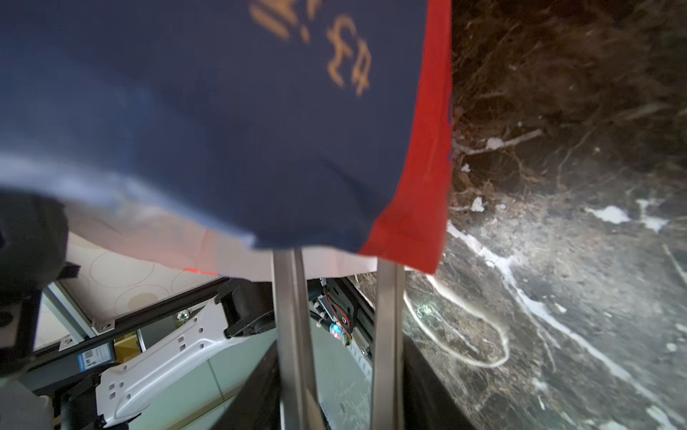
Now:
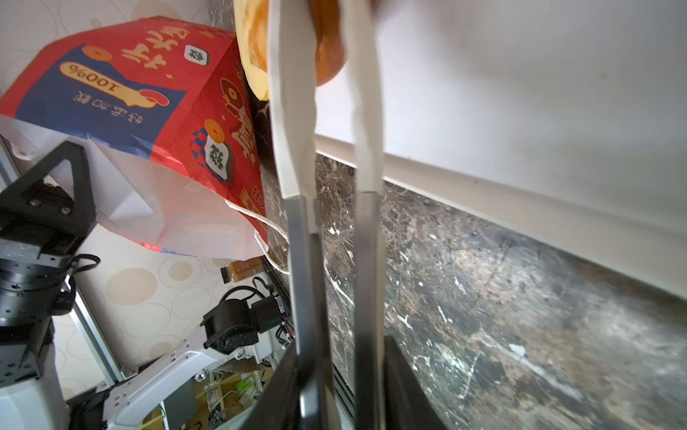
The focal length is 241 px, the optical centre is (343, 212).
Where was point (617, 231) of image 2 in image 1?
out of view
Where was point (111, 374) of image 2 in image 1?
[79, 331]
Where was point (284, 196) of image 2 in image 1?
moved
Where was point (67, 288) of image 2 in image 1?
out of view
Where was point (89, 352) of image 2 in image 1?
[43, 304]
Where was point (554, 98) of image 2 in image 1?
out of view
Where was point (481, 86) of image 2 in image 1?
out of view
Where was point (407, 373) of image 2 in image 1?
on the gripper
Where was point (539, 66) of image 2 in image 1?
out of view
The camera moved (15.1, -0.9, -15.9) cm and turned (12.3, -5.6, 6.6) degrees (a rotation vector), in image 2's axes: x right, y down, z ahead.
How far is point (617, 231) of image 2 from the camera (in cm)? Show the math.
Same point in image 1: out of view, so can't triangulate
Depth by eye ≈ 7.5 cm
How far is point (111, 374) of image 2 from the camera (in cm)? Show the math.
Same point in image 1: (79, 331)
Lens distortion: small, but non-square pixels can throw off triangulation
Depth by eye ≈ 65.0 cm
